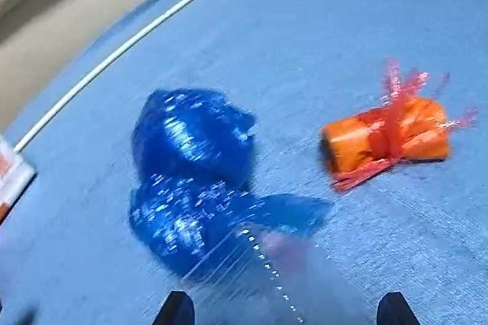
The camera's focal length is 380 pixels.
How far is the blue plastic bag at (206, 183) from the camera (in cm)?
17.7
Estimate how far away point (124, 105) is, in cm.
32.2
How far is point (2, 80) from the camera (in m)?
0.414
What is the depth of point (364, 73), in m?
0.255
